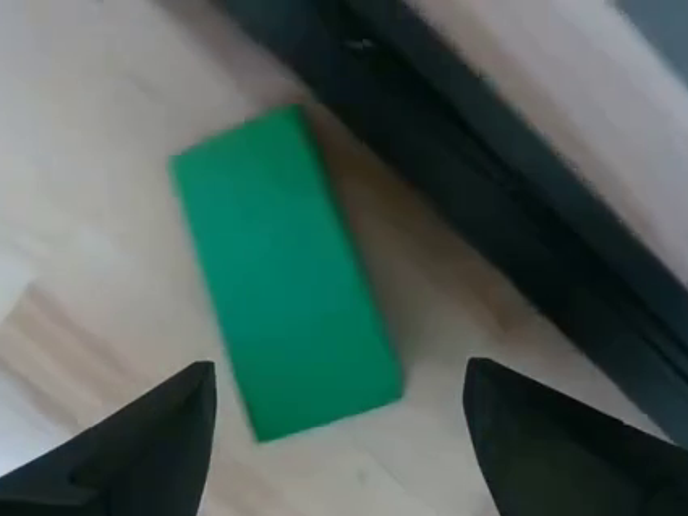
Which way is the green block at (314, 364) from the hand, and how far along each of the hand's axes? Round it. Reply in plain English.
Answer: That's 1 cm to the left, 1 cm up and 1 cm back.
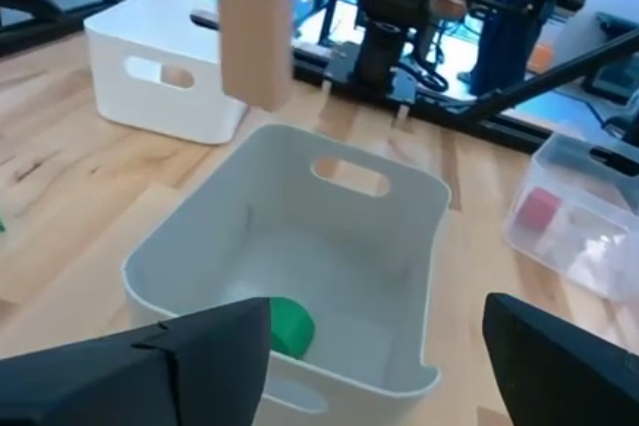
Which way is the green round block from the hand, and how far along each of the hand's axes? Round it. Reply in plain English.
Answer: That's 4 cm to the left, 9 cm down and 14 cm forward.
